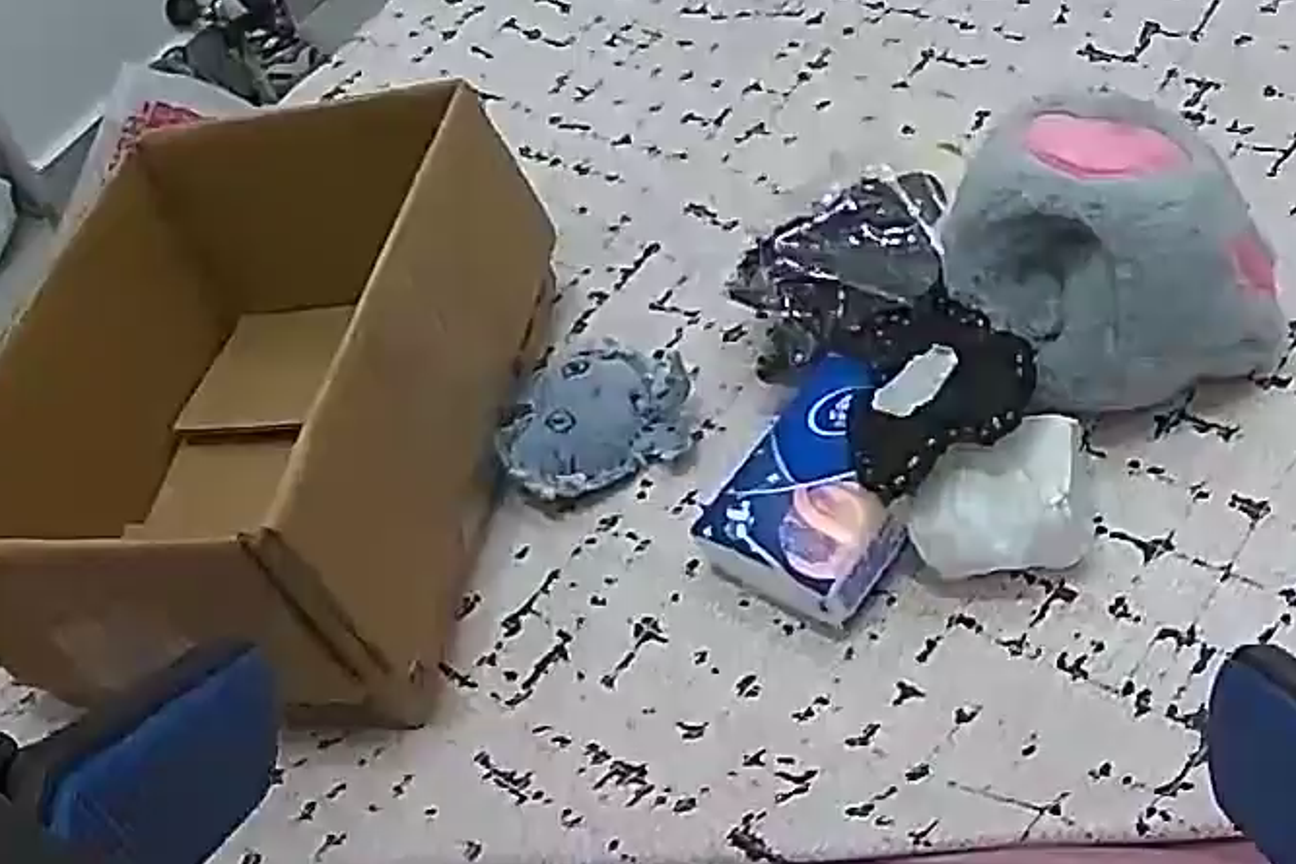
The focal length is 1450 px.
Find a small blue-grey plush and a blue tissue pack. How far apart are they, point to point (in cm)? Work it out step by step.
Small blue-grey plush: at (1100, 226), depth ~ 37.1 cm
Blue tissue pack: at (797, 532), depth ~ 38.7 cm
Gap in the image plane ~ 11.4 cm
Depth gap = 38.7 - 37.1 = 1.6 cm
Straight-line distance = sqrt(gap in the image plane**2 + depth gap**2) = sqrt(11.4**2 + 1.6**2) = 11.5 cm
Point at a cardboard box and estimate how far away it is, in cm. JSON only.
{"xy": [236, 410], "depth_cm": 52.9}
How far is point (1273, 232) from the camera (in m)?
0.438
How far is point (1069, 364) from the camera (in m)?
0.390
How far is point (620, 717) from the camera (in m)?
0.390
